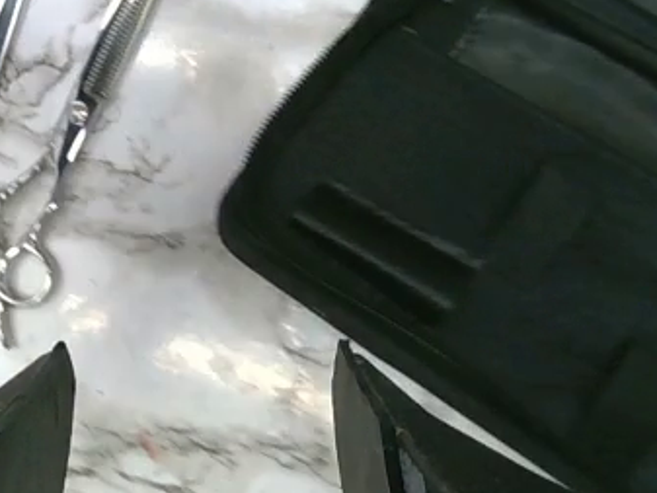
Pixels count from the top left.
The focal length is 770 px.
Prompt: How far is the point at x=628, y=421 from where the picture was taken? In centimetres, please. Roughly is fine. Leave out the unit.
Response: 22

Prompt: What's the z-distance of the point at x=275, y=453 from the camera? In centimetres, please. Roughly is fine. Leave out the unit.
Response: 28

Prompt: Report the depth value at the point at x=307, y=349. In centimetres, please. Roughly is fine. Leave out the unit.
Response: 28

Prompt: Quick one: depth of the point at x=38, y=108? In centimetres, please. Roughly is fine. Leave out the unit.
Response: 29

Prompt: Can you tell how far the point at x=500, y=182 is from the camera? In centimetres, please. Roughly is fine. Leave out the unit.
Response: 25

